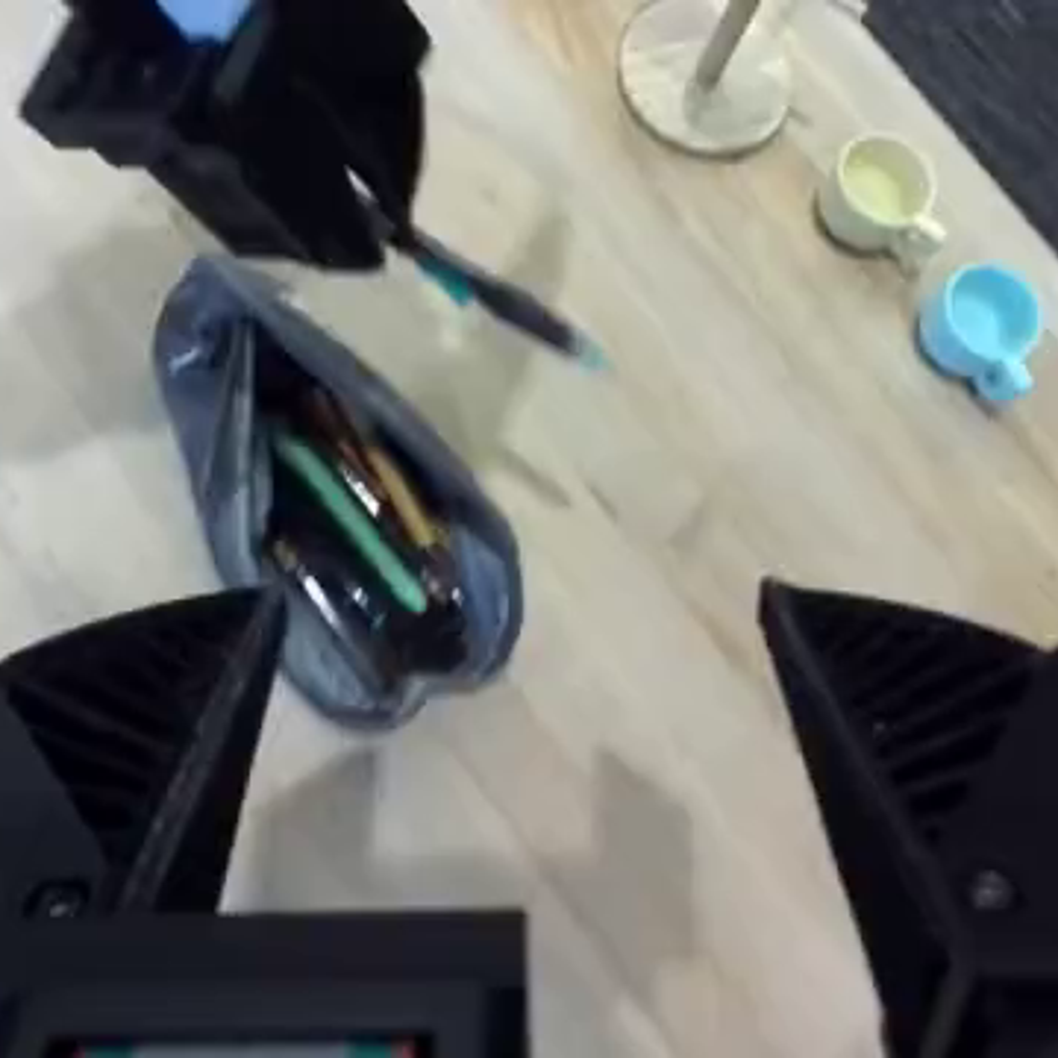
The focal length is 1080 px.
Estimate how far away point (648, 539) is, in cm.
54.2
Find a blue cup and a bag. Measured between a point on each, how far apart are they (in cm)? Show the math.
Blue cup: at (983, 321), depth ≈ 57.8 cm
Bag: at (251, 365), depth ≈ 44.6 cm
Offset across the image ≈ 36.4 cm
Depth offset = 57.8 - 44.6 = 13.2 cm
Total distance = sqrt(offset across the image^2 + depth offset^2) = sqrt(36.4^2 + 13.2^2) = 38.7 cm
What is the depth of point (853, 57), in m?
0.634
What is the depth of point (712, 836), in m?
0.512
